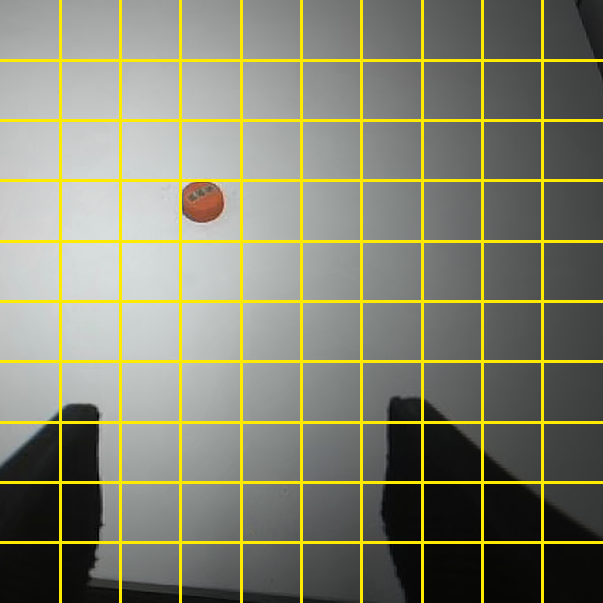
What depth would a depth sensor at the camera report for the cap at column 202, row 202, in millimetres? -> 459
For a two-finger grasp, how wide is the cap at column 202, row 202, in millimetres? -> 29
